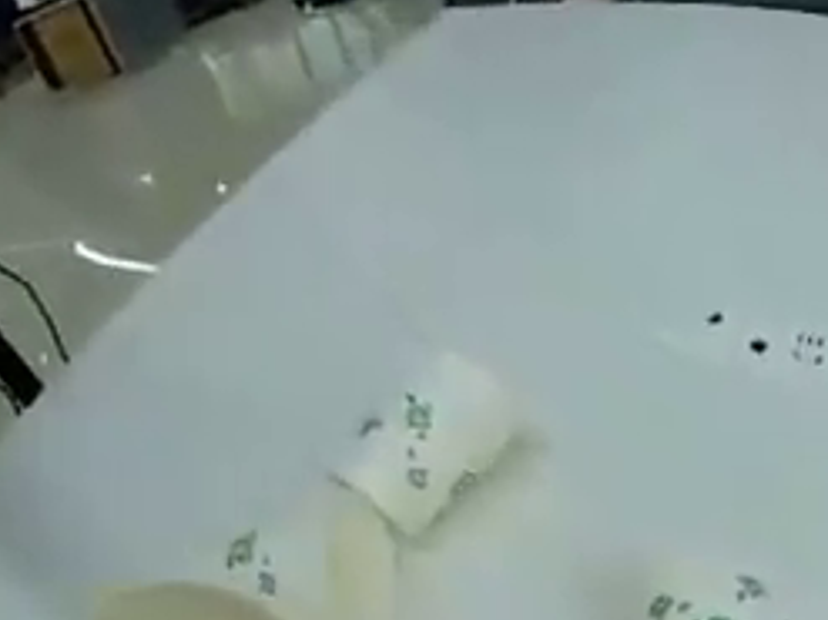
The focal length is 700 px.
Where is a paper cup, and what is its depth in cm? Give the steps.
Position in the image: (447, 427)
Edges: (368, 501), (495, 381)
Size in pixels = sqrt((495 - 368)**2 + (501 - 381)**2) = 175 px
True size ~ 8.3 cm
Depth = focal length * true size / size in pixels = 700 * 8.3 / 175 = 33.2 cm
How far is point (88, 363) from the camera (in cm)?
56.4
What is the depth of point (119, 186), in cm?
270.8
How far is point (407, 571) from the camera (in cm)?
33.8
